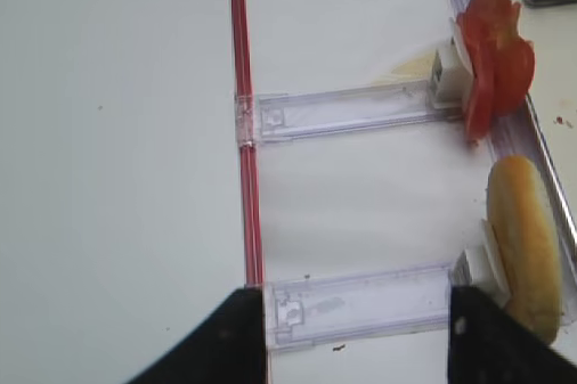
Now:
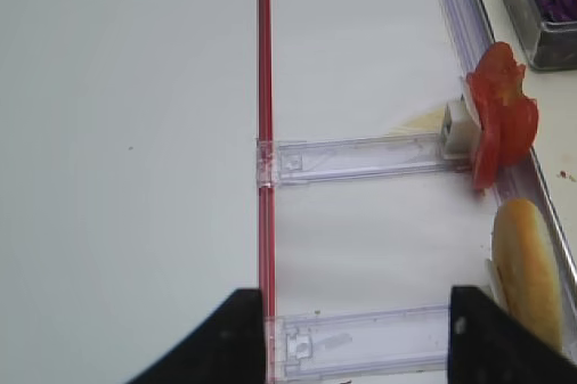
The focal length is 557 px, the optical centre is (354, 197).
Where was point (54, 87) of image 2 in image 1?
[12, 43]
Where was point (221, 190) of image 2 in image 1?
[200, 151]
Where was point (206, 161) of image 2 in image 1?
[182, 119]
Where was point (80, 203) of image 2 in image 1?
[51, 170]
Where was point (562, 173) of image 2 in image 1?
[559, 119]
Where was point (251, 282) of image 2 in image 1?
[237, 249]
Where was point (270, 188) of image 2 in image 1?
[252, 147]
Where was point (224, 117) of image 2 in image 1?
[198, 71]
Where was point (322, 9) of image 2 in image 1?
out of view
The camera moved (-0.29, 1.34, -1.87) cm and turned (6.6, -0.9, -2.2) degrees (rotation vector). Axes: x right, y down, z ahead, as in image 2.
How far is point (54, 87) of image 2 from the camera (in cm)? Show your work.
Match in image 1: (12, 43)
Lens distortion: small
Without the rotation = (12, 43) rotated by (-6.6, 0.9, 2.2) degrees = (37, 99)
Shift in x = 37 - 54 = -17 px
Pixels from centre = 37 - 354 = -317 px
Depth = (focal length * move right - pixels from centre * move ahead) / shift = (557 * (-0.29) - (-317) * (-1.87)) / (-17) = (-161.53 - 592.79) / (-17) = -754.32 / (-17) = 44.4 cm
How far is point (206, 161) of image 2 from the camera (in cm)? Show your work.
Match in image 1: (182, 119)
Lens distortion: small
Without the rotation = (182, 119) rotated by (-6.6, 0.9, 2.2) degrees = (195, 178)
Shift in y = 178 - 161 = 17 px
Pixels from centre = 178 - 197 = -19 px
Depth = (focal length * move down - pixels from centre * move ahead) / shift = (557 * 1.34 - (-19) * (-1.87)) / 17 = (746.38 - 35.53) / 17 = 710.85 / 17 = 41.8 cm
